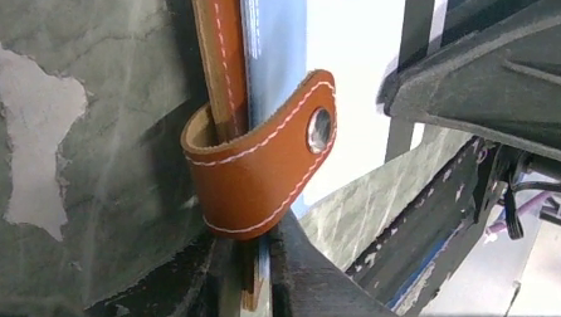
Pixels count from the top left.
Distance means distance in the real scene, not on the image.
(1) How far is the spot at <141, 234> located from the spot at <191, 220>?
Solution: about 16 millimeters
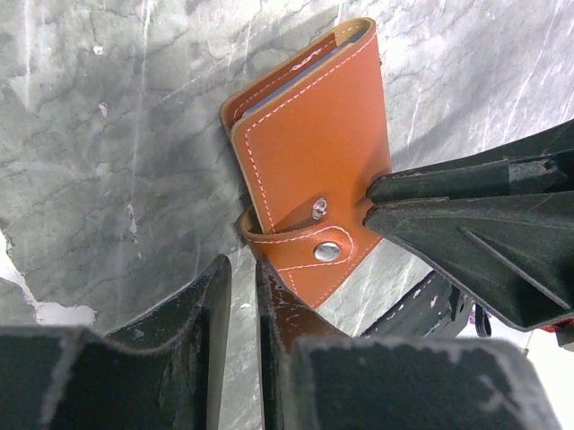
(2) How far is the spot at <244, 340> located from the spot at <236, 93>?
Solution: about 113 millimeters
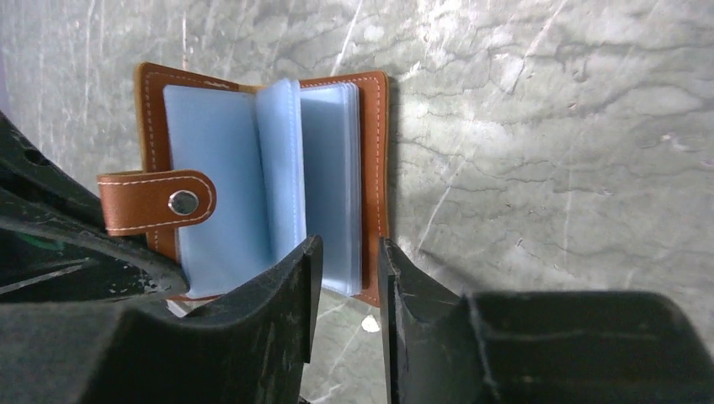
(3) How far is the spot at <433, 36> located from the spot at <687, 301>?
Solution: about 119 millimeters
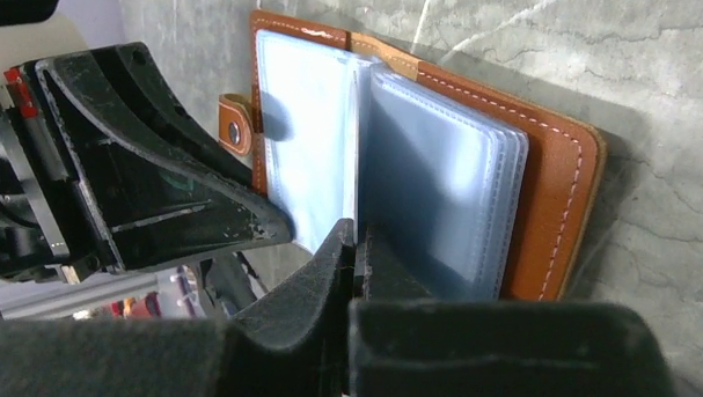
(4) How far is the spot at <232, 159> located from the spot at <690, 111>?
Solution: about 194 millimeters
